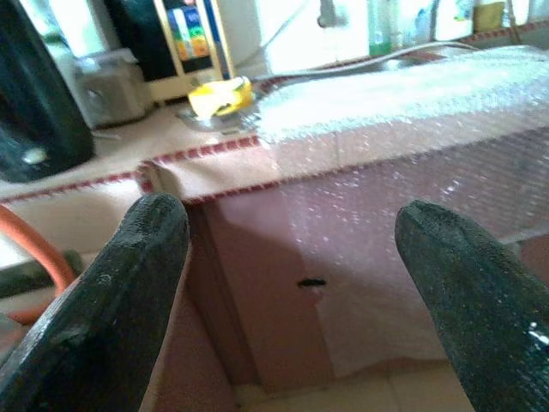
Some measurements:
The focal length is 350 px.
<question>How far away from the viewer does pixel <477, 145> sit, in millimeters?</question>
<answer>Close to 517 millimeters.</answer>
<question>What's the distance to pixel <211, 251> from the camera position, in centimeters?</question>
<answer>About 67.0 centimeters.</answer>
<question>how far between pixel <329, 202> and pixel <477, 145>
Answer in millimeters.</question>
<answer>About 235 millimeters.</answer>
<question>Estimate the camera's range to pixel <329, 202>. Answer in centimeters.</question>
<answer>55.8 centimeters or so.</answer>
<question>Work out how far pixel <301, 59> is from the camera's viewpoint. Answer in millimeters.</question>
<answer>Somewhere near 996 millimeters.</answer>
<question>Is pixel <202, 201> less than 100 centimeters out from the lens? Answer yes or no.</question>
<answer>yes</answer>
